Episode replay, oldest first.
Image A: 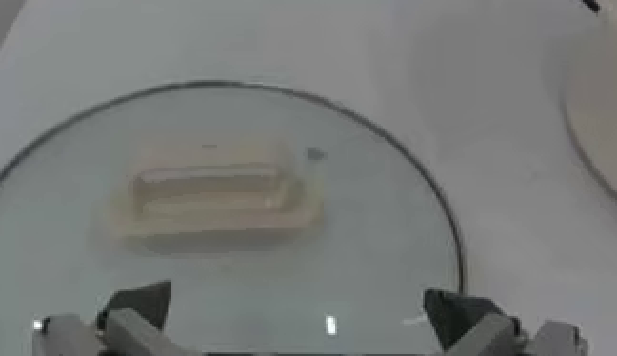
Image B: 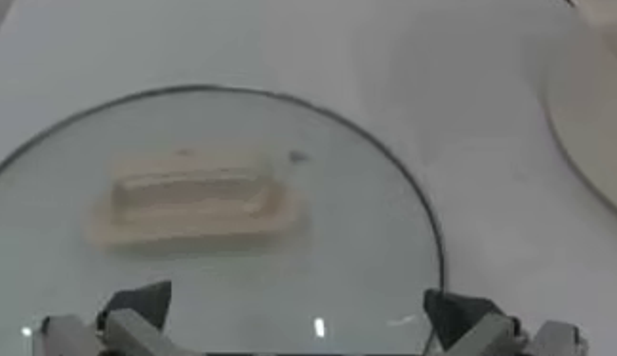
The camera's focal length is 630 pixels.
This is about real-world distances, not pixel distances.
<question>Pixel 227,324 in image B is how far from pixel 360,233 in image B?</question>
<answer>0.093 metres</answer>
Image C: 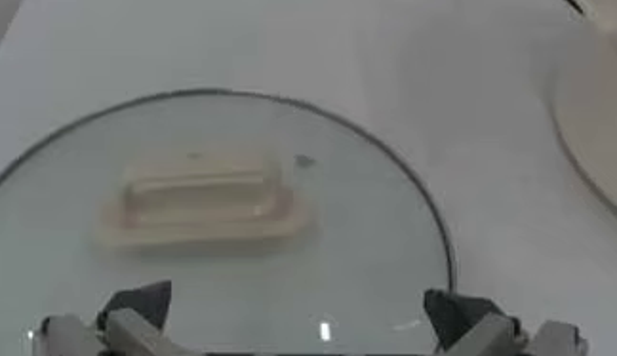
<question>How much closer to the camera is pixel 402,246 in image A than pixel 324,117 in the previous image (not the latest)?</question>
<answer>0.079 metres</answer>
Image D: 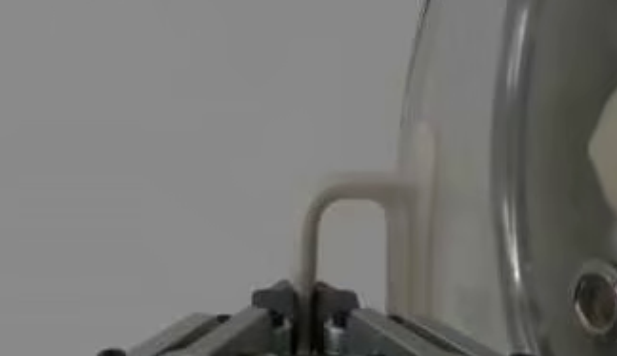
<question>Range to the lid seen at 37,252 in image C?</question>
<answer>0.326 metres</answer>
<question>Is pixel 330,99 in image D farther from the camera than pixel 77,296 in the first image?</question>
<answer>Yes</answer>
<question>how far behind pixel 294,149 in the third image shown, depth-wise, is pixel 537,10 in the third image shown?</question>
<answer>0.169 metres</answer>
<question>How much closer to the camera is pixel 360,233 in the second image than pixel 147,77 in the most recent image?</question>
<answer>0.109 metres</answer>
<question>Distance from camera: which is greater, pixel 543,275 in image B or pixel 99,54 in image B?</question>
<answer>Pixel 99,54 in image B</answer>
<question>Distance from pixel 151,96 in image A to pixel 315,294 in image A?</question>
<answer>0.187 metres</answer>
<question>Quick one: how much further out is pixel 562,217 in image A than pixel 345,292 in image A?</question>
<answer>0.057 metres</answer>
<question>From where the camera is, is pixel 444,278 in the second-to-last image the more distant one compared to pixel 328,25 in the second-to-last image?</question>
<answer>No</answer>
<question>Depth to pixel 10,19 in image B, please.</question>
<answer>0.492 metres</answer>
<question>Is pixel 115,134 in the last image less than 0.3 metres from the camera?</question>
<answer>No</answer>
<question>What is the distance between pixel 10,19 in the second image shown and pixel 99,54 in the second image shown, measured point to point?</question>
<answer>0.096 metres</answer>
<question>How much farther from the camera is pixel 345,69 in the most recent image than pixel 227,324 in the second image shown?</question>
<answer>0.174 metres</answer>
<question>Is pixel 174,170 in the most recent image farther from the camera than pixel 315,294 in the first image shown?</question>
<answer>Yes</answer>
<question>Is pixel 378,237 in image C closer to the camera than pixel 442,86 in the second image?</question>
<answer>Yes</answer>
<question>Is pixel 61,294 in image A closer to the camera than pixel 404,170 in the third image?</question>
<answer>Yes</answer>
